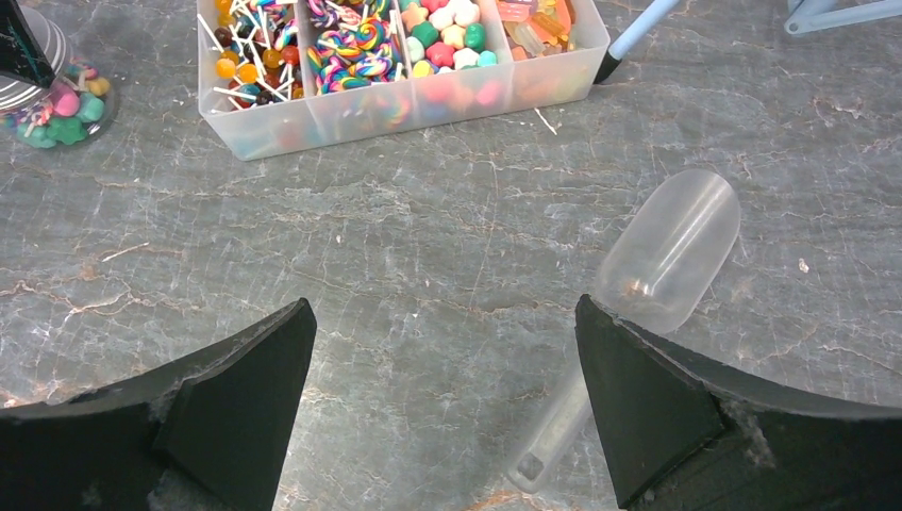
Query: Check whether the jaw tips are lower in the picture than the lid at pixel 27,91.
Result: yes
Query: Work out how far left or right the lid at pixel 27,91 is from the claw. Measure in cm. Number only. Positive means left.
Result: +28.5
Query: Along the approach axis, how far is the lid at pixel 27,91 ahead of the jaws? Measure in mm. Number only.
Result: 202
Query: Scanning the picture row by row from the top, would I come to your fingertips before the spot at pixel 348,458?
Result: yes
